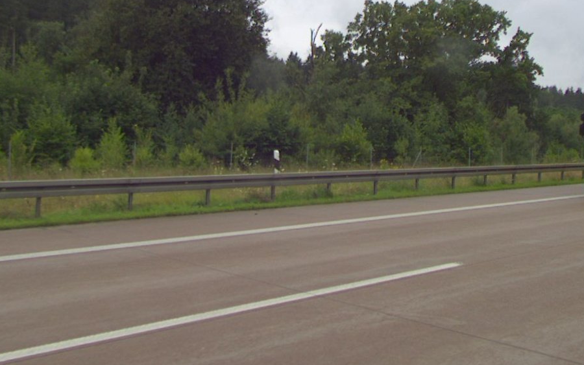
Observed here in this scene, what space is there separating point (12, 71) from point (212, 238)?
104ft

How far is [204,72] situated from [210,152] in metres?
15.1

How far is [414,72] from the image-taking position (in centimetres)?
5667

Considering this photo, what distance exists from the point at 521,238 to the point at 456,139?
4140cm

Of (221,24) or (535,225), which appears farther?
(221,24)

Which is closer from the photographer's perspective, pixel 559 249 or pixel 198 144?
pixel 559 249

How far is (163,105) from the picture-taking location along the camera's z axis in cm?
4261

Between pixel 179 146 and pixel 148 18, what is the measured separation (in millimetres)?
12278

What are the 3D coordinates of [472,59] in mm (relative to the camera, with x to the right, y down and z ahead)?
(16924, -11247, 61355)

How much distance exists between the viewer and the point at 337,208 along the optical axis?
47.8 feet

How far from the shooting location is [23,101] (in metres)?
33.7

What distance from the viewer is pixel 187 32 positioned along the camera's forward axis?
142 feet

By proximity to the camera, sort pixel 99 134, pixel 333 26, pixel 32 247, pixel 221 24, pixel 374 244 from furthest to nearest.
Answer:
pixel 333 26, pixel 221 24, pixel 99 134, pixel 374 244, pixel 32 247

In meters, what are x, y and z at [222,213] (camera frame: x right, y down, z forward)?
(-1.45, 0.61, 13.33)

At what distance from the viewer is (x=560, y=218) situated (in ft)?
43.1

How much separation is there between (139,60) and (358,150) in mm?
16831

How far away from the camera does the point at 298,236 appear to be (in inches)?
403

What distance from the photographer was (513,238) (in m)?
10.3

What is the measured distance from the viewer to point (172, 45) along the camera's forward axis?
137 ft

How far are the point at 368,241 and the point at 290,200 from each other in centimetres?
594

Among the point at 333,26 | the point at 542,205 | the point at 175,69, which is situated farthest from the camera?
the point at 333,26

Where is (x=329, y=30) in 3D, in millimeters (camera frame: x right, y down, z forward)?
(3726, -14845, 64959)

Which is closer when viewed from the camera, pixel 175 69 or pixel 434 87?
pixel 175 69
